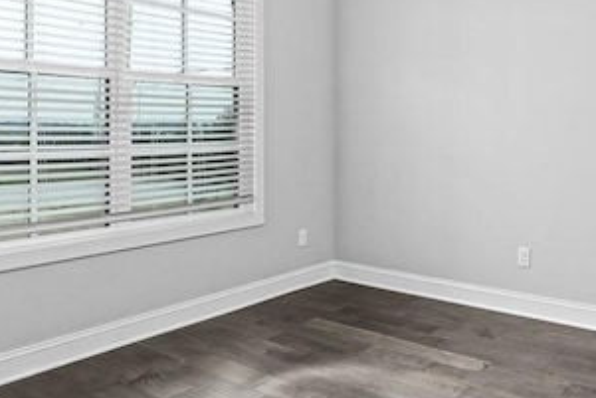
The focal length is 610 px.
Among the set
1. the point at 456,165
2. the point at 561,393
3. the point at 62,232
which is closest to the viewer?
the point at 561,393

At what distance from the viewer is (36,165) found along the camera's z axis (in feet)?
10.5

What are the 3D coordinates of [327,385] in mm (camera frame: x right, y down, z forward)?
(154, 845, 2909)

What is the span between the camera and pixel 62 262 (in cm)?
333

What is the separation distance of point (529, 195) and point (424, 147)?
33.2 inches

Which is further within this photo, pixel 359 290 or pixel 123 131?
pixel 359 290

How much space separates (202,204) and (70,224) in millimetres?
829

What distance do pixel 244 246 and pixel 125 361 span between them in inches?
43.7

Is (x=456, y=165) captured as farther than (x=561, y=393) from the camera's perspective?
Yes

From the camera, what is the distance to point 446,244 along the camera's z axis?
13.6ft

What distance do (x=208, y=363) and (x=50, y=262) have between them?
3.04 feet

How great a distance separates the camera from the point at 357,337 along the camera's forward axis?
352 cm

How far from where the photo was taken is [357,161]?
4625 millimetres

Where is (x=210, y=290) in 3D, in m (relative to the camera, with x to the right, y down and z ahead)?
(-0.52, 0.55, 4.02)

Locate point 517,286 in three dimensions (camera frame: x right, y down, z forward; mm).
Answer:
(1402, 553, 3782)

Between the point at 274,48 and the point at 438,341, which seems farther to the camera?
the point at 274,48

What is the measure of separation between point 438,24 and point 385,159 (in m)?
1.05

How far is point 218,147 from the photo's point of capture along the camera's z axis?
4014 millimetres

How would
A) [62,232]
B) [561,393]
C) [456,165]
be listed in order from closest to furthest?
[561,393] < [62,232] < [456,165]

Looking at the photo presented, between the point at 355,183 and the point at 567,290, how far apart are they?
1753 mm

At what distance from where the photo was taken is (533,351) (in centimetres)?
316

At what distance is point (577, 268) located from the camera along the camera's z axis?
3.48 meters

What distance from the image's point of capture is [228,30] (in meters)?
4.01
